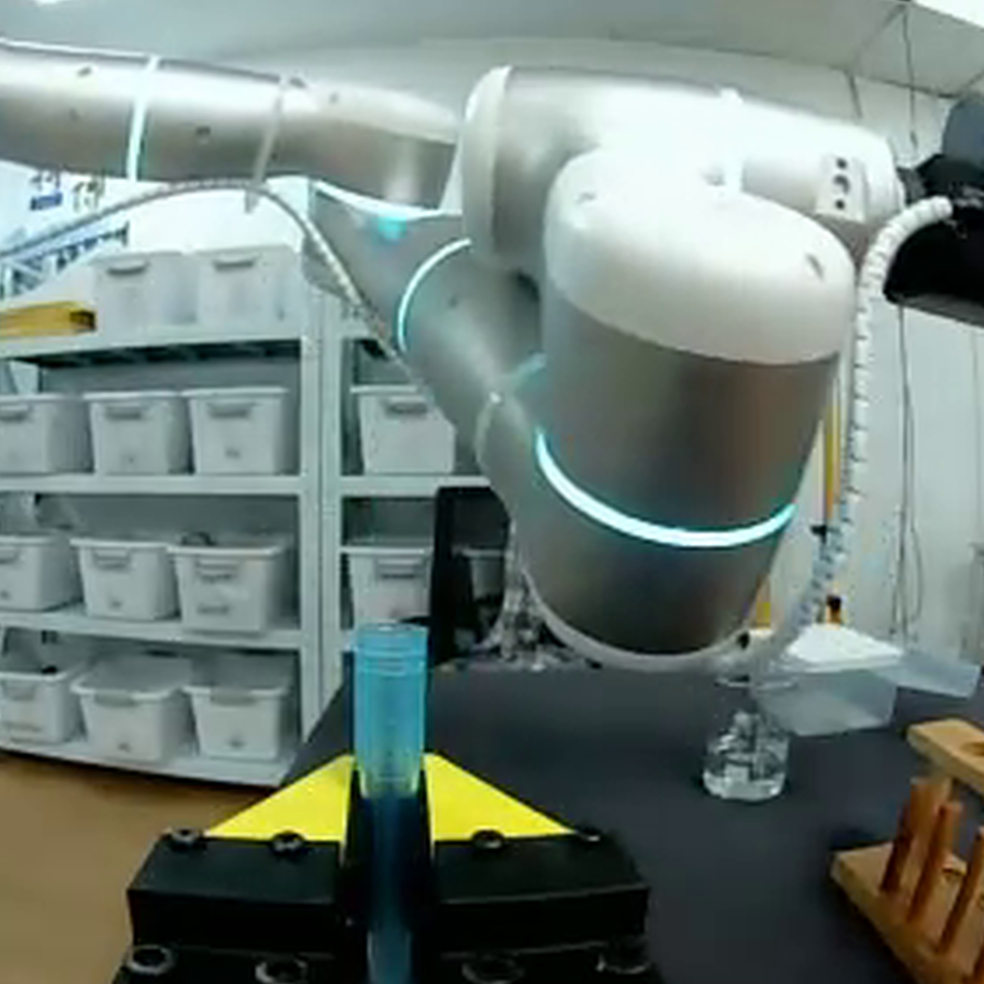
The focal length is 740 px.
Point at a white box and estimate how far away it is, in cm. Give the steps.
Location: (243, 428)
Edges: (238, 390), (244, 474)
Size in pixels = √((244 - 238)² + (474 - 390)²) = 84 px
Actual size ≈ 22.8 cm
Depth = focal length × actual size / size in pixels = 740 × 22.8 / 84 = 200.9 cm
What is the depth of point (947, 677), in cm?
52.8
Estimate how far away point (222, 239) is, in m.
2.48
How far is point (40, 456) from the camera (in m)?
1.99
